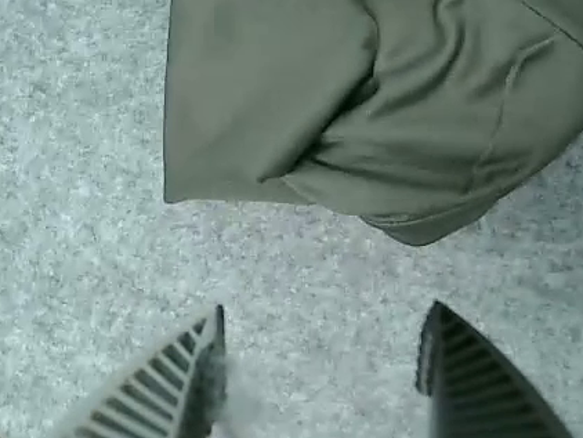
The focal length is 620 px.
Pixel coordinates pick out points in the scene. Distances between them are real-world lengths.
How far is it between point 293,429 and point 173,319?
2.85 inches

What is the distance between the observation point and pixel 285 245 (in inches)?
10.78

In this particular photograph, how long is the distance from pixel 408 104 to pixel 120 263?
0.481ft

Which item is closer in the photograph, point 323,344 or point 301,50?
point 301,50

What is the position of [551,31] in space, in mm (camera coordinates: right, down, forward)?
(94, -68, 230)

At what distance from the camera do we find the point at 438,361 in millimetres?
110

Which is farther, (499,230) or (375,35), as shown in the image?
(499,230)

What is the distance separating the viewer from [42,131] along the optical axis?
288 mm

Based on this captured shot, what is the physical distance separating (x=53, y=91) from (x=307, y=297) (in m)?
0.150

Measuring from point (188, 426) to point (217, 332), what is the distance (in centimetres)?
2.7

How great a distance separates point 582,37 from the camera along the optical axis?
23.4cm

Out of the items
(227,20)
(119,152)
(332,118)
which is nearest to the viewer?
(332,118)

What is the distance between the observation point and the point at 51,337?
29.0 cm

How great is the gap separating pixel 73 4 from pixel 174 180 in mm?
98

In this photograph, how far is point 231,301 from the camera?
278mm

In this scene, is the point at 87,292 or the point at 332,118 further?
the point at 87,292

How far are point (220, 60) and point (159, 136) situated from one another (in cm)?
4.6

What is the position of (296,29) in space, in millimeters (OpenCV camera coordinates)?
(2, -76, 250)

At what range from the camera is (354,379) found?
0.271 m

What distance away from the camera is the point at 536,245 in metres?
0.258

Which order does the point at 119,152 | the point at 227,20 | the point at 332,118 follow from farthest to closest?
1. the point at 119,152
2. the point at 227,20
3. the point at 332,118

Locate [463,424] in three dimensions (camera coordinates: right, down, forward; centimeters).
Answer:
(2.5, 3.0, 9.2)

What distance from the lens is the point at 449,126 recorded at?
9.21 inches
